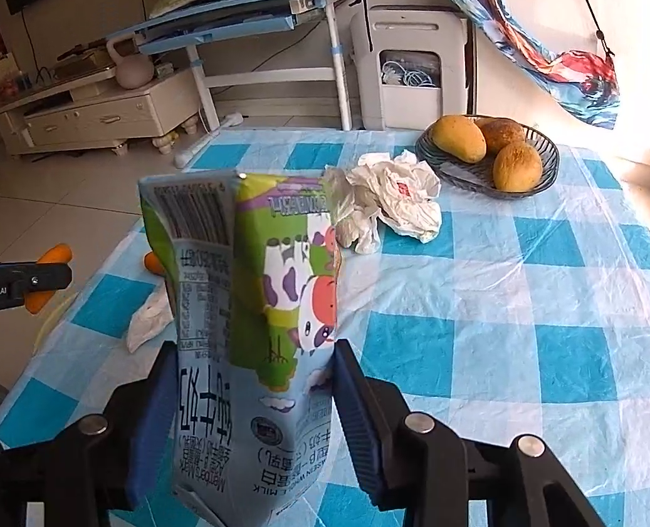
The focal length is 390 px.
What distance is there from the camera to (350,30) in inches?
43.30

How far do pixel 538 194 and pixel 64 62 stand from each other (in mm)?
2054

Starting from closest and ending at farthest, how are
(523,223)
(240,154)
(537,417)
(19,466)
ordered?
(19,466) → (537,417) → (523,223) → (240,154)

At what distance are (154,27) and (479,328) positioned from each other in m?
1.304

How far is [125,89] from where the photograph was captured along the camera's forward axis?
1.347m

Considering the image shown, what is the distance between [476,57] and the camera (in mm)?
976

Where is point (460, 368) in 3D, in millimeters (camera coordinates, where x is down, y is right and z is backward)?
(60, 79, -207)

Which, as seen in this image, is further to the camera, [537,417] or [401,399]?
[537,417]

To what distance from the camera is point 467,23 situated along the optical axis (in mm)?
940

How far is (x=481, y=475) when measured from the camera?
0.069 metres

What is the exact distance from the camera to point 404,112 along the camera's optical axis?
3.905ft

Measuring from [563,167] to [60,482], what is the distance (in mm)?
441

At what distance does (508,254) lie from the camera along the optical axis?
0.267 meters

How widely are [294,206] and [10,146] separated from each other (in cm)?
283.6

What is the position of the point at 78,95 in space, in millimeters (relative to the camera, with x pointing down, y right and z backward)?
(-817, -1144, -1431)

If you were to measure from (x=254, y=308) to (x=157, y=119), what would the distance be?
4.974 feet

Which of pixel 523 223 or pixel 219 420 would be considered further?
pixel 523 223

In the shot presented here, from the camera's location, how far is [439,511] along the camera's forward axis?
0.054m

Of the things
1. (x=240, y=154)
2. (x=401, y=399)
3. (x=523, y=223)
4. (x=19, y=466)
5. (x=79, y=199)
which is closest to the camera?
(x=19, y=466)

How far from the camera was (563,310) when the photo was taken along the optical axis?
0.224 meters

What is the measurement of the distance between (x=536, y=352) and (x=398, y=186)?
15.6 cm

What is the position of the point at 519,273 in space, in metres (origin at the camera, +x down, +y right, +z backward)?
(0.007, 0.142, -0.253)

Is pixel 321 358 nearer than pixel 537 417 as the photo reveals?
Yes
